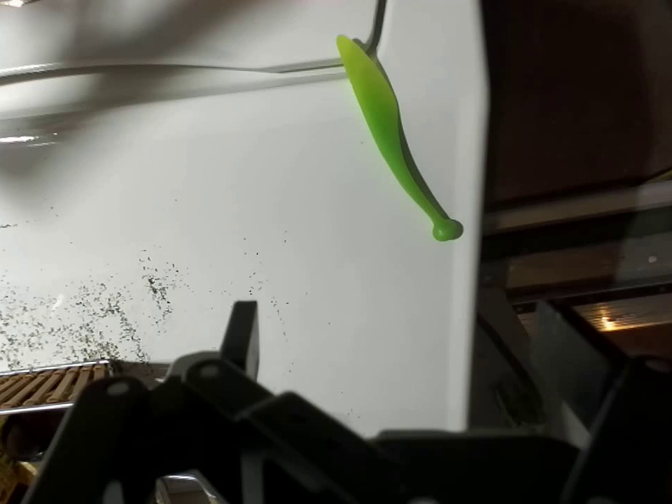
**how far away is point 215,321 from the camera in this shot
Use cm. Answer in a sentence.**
The camera sees point 215,321 at a depth of 45.8 cm.

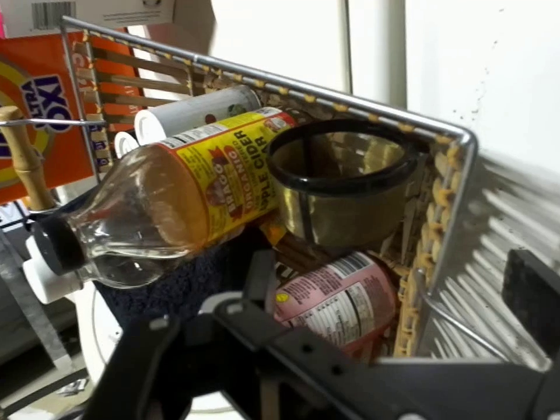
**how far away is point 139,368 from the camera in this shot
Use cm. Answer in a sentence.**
The camera sees point 139,368 at a depth of 9.3 cm.

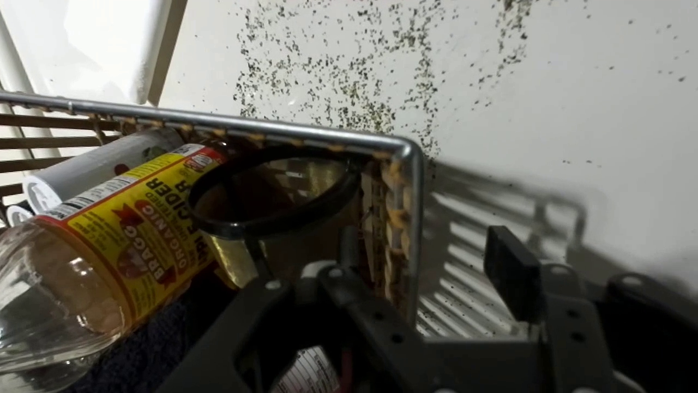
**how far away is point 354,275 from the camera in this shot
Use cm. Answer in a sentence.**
The camera sees point 354,275 at a depth of 12.2 cm.

